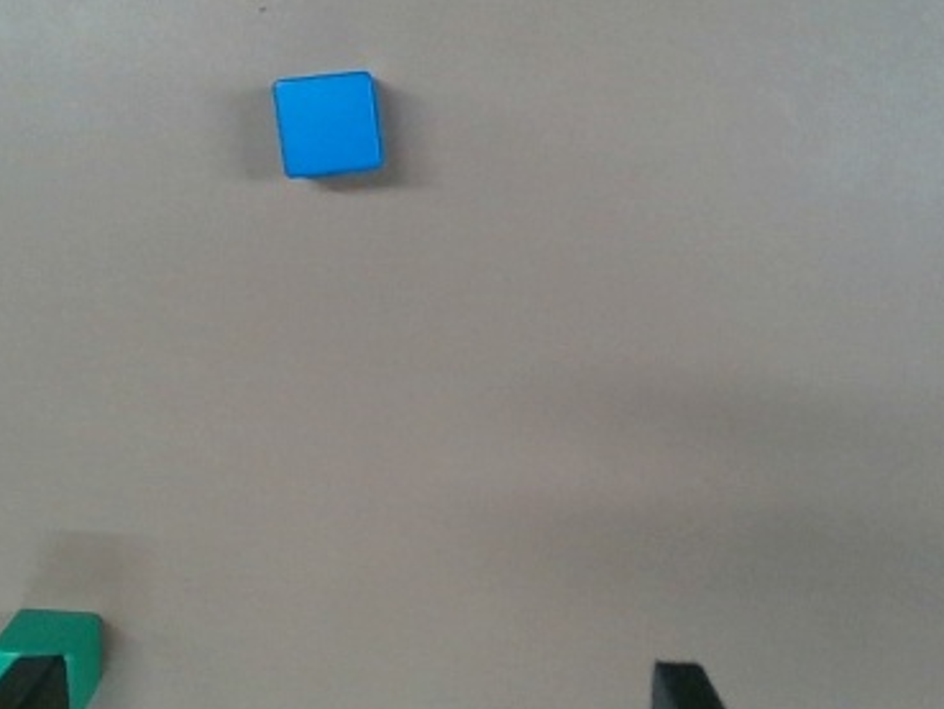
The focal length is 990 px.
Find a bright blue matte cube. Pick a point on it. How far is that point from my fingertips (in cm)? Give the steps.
Where the fingertips would meet: pixel (371, 687), depth: about 16.4 cm
Bright blue matte cube: pixel (323, 111), depth: about 50.0 cm
Forward = object depth - fingertip depth = 50.0 - 16.4 = 33.6 cm
Right of the fingertips: about -4.6 cm
Down from the fingertips: about -16.8 cm
Total distance = sqrt(forward^2 + right^2 + down^2) = sqrt(33.6^2 + (-4.6)^2 + (-16.8)^2) = 37.8 cm
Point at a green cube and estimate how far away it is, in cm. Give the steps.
Pixel: (39, 630)
Opposite edges: (4, 629), (98, 675)
Apparent size = sqrt((98 - 4)^2 + (675 - 629)^2) = 105 px
True size: about 6.1 cm
Depth = focal length * true size / apparent size = 990 * 6.1 / 105 = 57.5 cm
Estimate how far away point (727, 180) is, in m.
0.56
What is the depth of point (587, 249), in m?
0.57
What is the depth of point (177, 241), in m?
0.56
